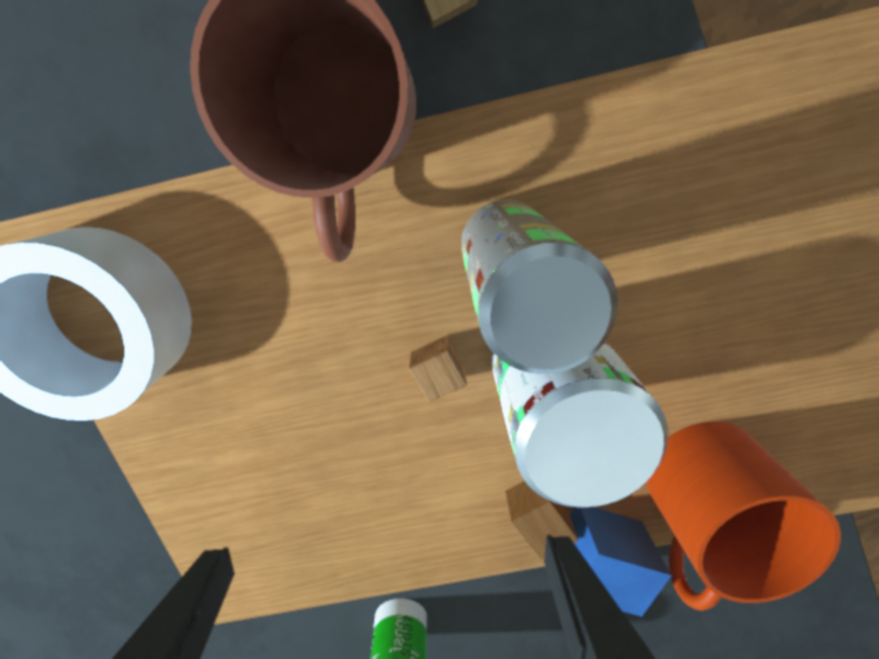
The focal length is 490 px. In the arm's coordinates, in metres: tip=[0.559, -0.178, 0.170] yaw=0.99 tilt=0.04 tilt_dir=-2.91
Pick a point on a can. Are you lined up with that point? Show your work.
Can: at (536, 288)
Where the gripper would land: (417, 292)
Gap right in the image ≈ 0.049 m
Gap up in the image ≈ 0.043 m
Image right, in the arm's axes = (cos(yaw), sin(yaw)) = (cos(0.99), sin(0.99)) = (0.549, 0.836)
Image up, in the arm's axes = (-sin(yaw), cos(yaw)) = (-0.836, 0.549)
Move = gap right × image right + gap up × image up = 0.049 × (0.549, 0.836) + 0.043 × (-0.836, 0.549) = (-0.009, 0.065) m
New position = tip + move = (0.559, -0.178) + (-0.009, 0.065) = (0.550, -0.113) m
Distance to move = √((-0.009)² + 0.065²) = 0.066 m
Lined up (within 0.02 m)? 0.066 ≥ 0.02, so no
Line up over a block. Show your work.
Block: at (437, 368)
Where the gripper would land: (417, 292)
Gap right in the image ≈ 0.013 m
Gap up in the image ≈ -0.042 m
Image right, in the arm's axes = (cos(yaw), sin(yaw)) = (cos(0.99), sin(0.99)) = (0.549, 0.836)
Image up, in the arm's axes = (-sin(yaw), cos(yaw)) = (-0.836, 0.549)
Move = gap right × image right + gap up × image up = 0.013 × (0.549, 0.836) + (-0.042) × (-0.836, 0.549) = (0.042, -0.012) m
New position = tip + move = (0.559, -0.178) + (0.042, -0.012) = (0.601, -0.190) m
Distance to move = √(0.042² + (-0.012)²) = 0.044 m
Lined up before moving (within 0.02 m)? 0.044 ≥ 0.02, so no
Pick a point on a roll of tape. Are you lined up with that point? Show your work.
Roll of tape: at (52, 357)
Where the gripper would land: (417, 292)
Gap right in the image ≈ -0.231 m
Gap up in the image ≈ -0.033 m
Image right, in the arm's axes = (cos(yaw), sin(yaw)) = (cos(0.99), sin(0.99)) = (0.549, 0.836)
Image up, in the arm's axes = (-sin(yaw), cos(yaw)) = (-0.836, 0.549)
Move = gap right × image right + gap up × image up = -0.231 × (0.549, 0.836) + (-0.033) × (-0.836, 0.549) = (-0.099, -0.211) m
New position = tip + move = (0.559, -0.178) + (-0.099, -0.211) = (0.460, -0.389) m
Distance to move = √((-0.099)² + (-0.211)²) = 0.233 m
Lined up (within 0.02 m)? 0.233 ≥ 0.02, so no
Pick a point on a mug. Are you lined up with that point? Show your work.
Mug: at (304, 99)
Where the gripper would land: (417, 292)
Gap right in the image ≈ -0.059 m
Gap up in the image ≈ 0.114 m
Image right, in the arm's axes = (cos(yaw), sin(yaw)) = (cos(0.99), sin(0.99)) = (0.549, 0.836)
Image up, in the arm's axes = (-sin(yaw), cos(yaw)) = (-0.836, 0.549)
Move = gap right × image right + gap up × image up = -0.059 × (0.549, 0.836) + 0.114 × (-0.836, 0.549) = (-0.128, 0.013) m
New position = tip + move = (0.559, -0.178) + (-0.128, 0.013) = (0.431, -0.165) m
Distance to move = √((-0.128)² + 0.013²) = 0.129 m
Lined up (within 0.02 m)? 0.129 ≥ 0.02, so no
